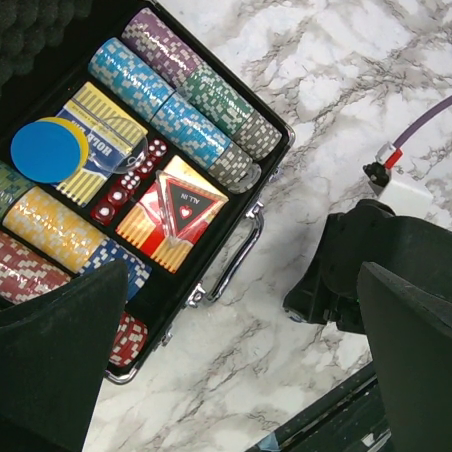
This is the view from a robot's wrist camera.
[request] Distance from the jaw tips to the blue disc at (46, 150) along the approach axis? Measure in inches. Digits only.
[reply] 6.4
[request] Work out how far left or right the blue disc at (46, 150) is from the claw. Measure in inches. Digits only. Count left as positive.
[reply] 6.5
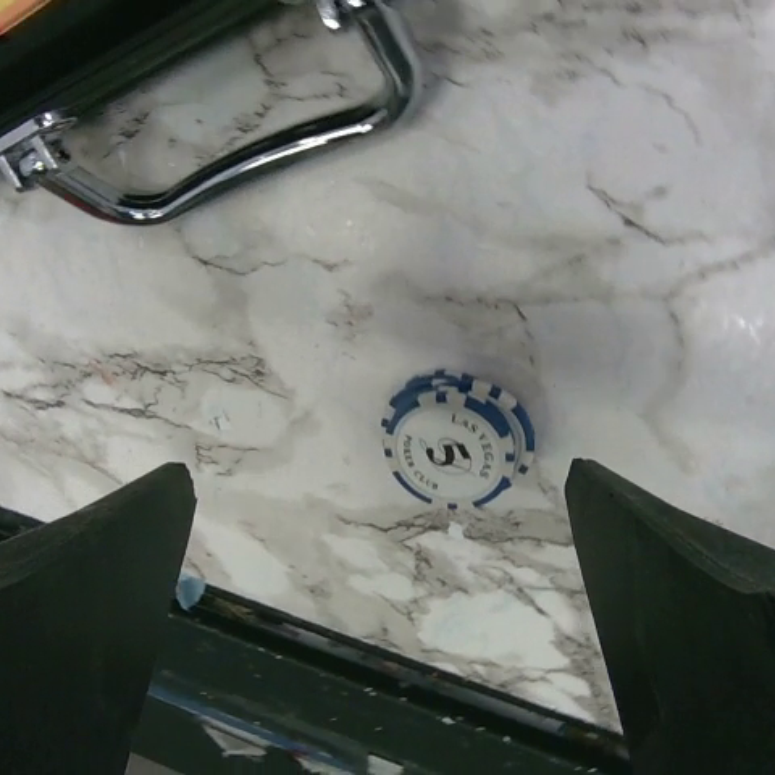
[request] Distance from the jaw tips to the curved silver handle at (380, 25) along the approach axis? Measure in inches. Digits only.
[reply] 2.7
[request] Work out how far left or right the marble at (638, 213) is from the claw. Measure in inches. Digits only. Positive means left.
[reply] -2.7
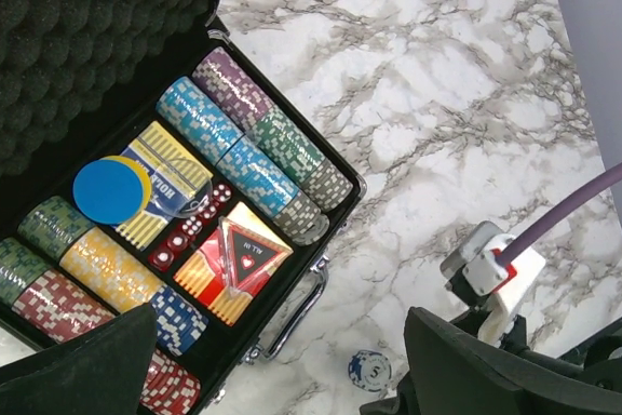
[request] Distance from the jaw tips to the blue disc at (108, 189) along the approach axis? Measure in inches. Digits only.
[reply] 6.7
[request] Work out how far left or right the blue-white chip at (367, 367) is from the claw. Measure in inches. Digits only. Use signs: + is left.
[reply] -3.0
